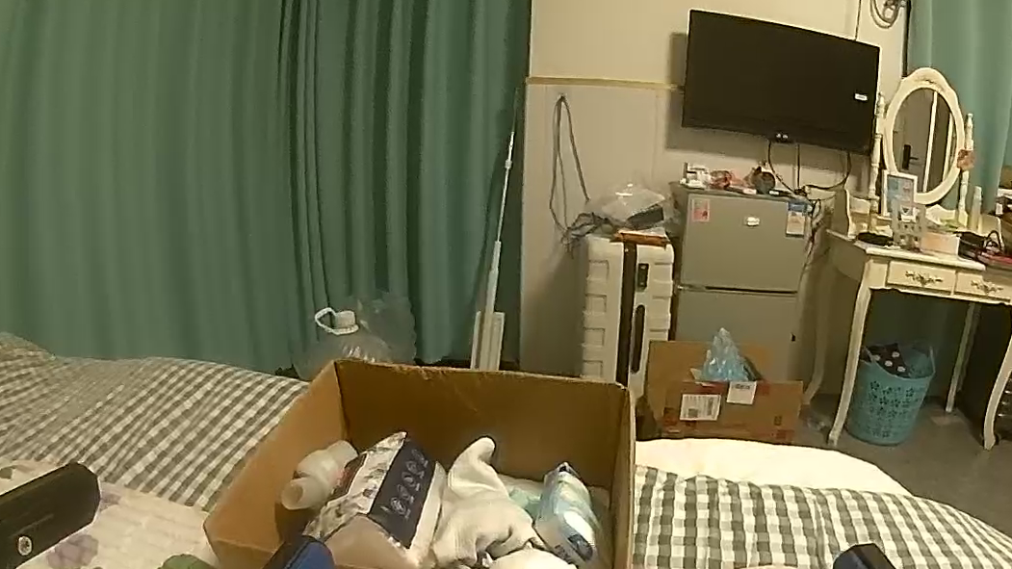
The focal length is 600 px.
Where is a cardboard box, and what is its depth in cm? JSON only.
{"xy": [680, 403], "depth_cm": 155.5}
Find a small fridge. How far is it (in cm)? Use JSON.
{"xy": [743, 246], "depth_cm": 176.1}
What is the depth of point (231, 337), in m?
1.696
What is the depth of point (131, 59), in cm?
101.5
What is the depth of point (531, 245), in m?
2.145
